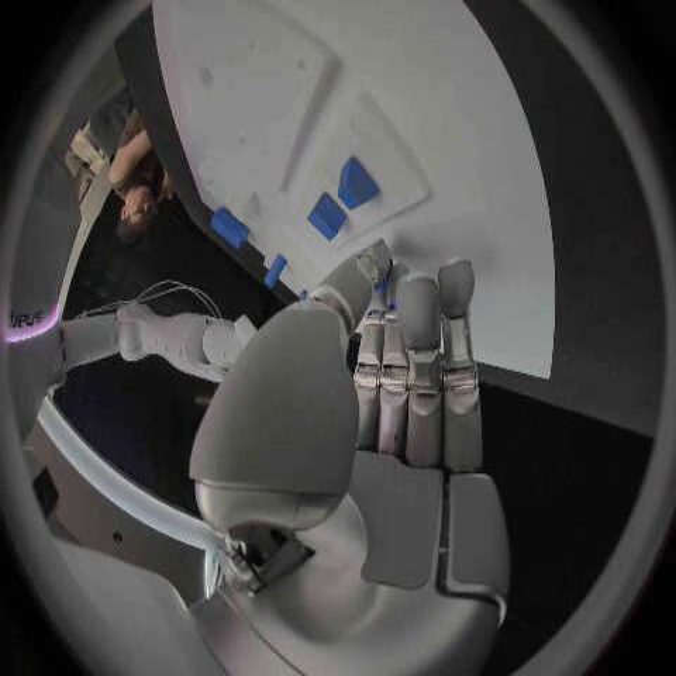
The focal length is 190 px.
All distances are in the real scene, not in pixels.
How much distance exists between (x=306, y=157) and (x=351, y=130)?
46 millimetres

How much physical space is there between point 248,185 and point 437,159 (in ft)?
0.588

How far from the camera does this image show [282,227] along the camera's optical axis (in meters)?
0.202

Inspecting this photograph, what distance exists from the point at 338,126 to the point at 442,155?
0.052 metres

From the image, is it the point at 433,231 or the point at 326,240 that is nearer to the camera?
the point at 433,231

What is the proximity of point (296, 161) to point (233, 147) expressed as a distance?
0.228 feet

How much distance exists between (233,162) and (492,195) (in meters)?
0.204

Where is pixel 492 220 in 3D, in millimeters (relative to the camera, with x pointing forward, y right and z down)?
(71, 77, -48)

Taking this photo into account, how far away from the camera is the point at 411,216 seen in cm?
10.1

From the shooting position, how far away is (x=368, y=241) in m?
0.145

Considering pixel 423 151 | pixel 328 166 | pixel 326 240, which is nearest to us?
pixel 423 151

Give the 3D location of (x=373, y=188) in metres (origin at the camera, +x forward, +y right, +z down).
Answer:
(0.090, 0.018, -0.065)

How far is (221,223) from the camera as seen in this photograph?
0.801 feet

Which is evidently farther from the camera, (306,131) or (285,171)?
(285,171)

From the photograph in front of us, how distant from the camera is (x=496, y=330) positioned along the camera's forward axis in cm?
12.6

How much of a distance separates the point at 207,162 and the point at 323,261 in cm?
17.0

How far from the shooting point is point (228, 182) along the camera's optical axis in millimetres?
167

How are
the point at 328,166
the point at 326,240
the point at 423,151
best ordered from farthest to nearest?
the point at 326,240, the point at 328,166, the point at 423,151

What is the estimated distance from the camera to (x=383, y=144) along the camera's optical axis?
69 mm

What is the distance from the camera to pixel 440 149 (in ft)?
0.199

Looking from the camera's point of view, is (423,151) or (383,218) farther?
(383,218)

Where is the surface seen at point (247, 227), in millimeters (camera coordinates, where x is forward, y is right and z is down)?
(265, -150, -142)

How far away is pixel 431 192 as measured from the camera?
0.081 metres
